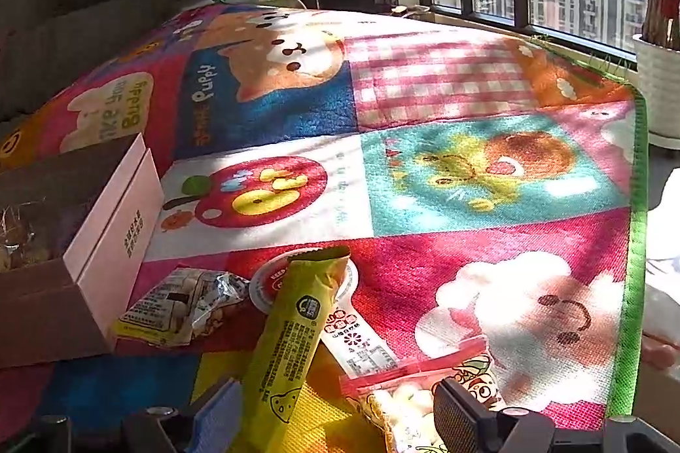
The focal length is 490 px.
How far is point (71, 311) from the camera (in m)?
0.240
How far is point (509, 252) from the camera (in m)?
0.298
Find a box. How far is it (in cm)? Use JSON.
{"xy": [51, 309], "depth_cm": 23.5}
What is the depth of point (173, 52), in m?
0.593
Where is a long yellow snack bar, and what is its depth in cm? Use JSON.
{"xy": [280, 362], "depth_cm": 22.0}
